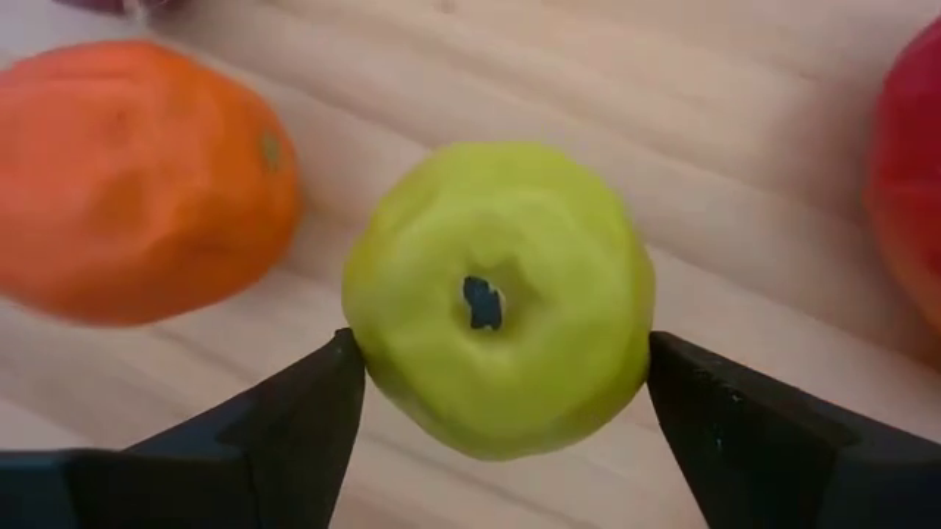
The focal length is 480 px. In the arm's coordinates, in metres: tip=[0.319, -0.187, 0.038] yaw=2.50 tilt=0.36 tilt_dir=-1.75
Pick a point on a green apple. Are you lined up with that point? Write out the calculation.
Green apple: pixel (497, 297)
Where the gripper would land: (512, 348)
Offset right in the image: about -0.001 m
Offset up in the image: about 0.013 m
Image right, in the arm's axes = (cos(yaw), sin(yaw)) = (cos(2.50), sin(2.50)) = (-0.801, 0.598)
Image up, in the arm's axes = (-sin(yaw), cos(yaw)) = (-0.598, -0.801)
Move = offset right * image right + offset up * image up = -0.001 * (-0.801, 0.598) + 0.013 * (-0.598, -0.801) = (-0.007, -0.011) m
Target = tip + move = (0.319, -0.187) + (-0.007, -0.011) = (0.312, -0.198) m
Length of the move = sqrt((-0.007)^2 + (-0.011)^2) = 0.013 m
Lined up (within 0.02 m)? 0.013 < 0.02, so yes
